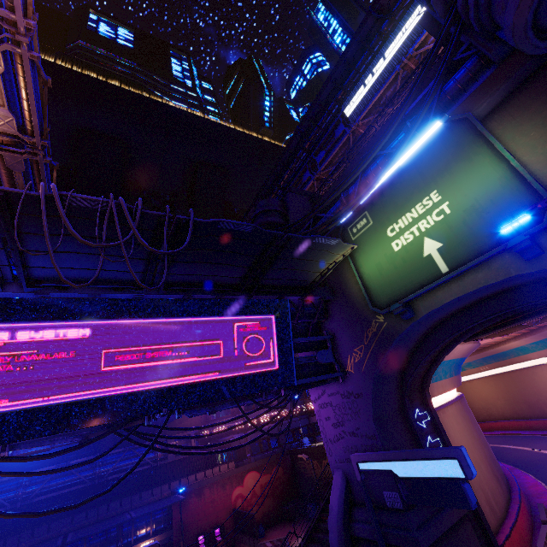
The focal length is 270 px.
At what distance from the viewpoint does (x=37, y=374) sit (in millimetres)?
8734

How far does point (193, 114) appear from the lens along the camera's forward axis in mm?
70688

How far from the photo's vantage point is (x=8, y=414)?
26.9 feet

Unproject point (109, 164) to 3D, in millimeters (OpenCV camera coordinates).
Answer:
(-36205, -24105, 60500)

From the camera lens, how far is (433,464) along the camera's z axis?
31.6 feet

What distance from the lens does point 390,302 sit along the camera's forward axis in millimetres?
13000

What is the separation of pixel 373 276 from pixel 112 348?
39.0 ft

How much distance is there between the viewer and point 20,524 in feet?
69.8

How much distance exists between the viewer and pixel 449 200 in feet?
36.1

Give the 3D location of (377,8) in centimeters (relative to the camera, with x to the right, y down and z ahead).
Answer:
(1167, -2973, 3073)

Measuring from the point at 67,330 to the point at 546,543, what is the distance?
81.7 ft

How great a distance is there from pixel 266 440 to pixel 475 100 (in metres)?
37.4

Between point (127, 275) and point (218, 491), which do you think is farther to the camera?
point (218, 491)

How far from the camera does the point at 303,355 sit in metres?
19.2

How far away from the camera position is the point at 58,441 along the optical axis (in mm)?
9492

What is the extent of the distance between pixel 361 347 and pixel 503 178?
9.73 meters

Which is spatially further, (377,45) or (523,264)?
(377,45)

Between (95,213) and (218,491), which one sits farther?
(218,491)

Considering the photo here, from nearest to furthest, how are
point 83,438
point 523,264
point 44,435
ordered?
point 44,435
point 523,264
point 83,438

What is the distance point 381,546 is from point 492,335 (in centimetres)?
1369

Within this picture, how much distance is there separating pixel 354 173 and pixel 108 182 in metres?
63.7

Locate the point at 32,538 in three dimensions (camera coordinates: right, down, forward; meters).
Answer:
(-18.79, 20.66, 21.36)

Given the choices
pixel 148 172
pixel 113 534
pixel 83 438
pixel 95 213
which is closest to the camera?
pixel 95 213
